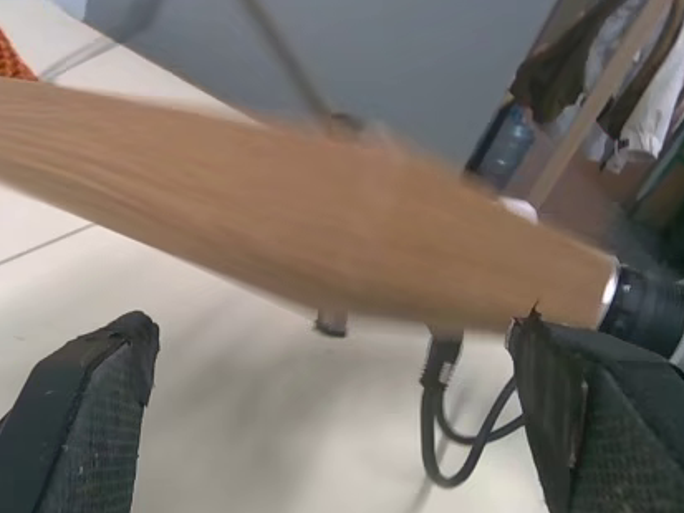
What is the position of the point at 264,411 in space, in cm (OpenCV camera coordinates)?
(-4.4, 8.7, 35.9)

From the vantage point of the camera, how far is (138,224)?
5.75 inches

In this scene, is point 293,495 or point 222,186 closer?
point 222,186

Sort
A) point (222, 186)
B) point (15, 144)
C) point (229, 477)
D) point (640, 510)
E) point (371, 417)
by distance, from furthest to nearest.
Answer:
point (371, 417)
point (229, 477)
point (15, 144)
point (222, 186)
point (640, 510)

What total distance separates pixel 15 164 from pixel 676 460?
16.5cm

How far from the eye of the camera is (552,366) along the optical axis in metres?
0.092

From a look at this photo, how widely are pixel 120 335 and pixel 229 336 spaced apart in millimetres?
311

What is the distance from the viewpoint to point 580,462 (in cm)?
8.2

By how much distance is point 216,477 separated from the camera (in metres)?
0.310

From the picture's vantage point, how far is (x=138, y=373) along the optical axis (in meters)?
0.093

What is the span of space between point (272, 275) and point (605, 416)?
2.79 inches

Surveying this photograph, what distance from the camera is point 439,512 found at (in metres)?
0.349

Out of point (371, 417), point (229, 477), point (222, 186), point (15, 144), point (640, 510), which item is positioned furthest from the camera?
point (371, 417)

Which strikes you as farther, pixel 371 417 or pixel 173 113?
pixel 371 417

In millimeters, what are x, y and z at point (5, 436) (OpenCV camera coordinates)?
(-35, 19, 63)

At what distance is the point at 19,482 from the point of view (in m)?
0.058

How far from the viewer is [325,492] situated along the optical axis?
330 millimetres

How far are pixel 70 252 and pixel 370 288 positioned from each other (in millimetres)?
327

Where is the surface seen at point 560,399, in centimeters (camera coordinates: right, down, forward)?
(2.8, 1.9, 8.8)

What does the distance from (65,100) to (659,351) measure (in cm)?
27.8

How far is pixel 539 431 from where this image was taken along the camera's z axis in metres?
0.096

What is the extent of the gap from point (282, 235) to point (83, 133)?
6.8 centimetres
